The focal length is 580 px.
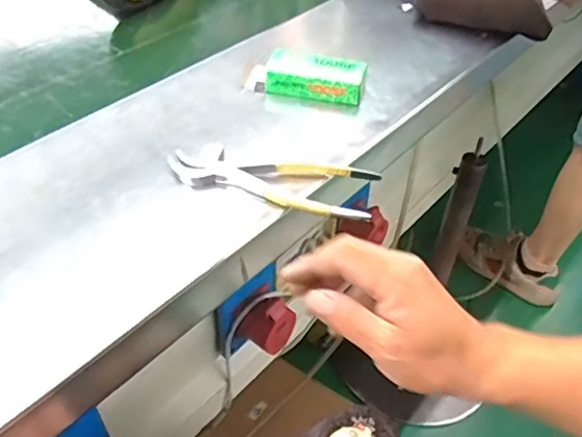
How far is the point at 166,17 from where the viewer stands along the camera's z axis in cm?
92.3

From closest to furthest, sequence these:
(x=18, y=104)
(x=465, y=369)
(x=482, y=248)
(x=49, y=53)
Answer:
(x=465, y=369)
(x=18, y=104)
(x=49, y=53)
(x=482, y=248)

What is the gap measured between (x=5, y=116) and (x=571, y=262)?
1200 millimetres

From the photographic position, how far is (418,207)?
1.07 meters

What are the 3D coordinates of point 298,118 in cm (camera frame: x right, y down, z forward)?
(0.9, -10.9, 63.0)

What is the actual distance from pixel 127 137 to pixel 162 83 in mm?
107

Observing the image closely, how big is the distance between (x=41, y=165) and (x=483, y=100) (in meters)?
0.93

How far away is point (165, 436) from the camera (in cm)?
86.8

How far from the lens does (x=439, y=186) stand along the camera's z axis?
1046mm

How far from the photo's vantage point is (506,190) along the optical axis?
1.47m

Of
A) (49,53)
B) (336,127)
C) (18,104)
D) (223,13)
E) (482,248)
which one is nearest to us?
(336,127)

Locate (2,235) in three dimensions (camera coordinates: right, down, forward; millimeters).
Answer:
(-232, 14, 467)

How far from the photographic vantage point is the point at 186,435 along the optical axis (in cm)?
88.4

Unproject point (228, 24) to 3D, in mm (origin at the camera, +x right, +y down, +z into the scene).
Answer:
(-110, -339, 1016)

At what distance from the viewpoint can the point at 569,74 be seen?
1903 mm

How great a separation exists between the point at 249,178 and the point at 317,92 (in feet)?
0.54

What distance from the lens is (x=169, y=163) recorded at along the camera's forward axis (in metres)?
0.54

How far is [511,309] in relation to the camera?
1331 millimetres

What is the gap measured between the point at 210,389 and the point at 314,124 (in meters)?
0.47

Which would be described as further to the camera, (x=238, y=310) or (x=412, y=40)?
(x=238, y=310)

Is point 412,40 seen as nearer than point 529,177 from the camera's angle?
Yes

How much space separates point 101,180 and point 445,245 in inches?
28.14

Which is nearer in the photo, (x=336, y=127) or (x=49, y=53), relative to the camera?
(x=336, y=127)
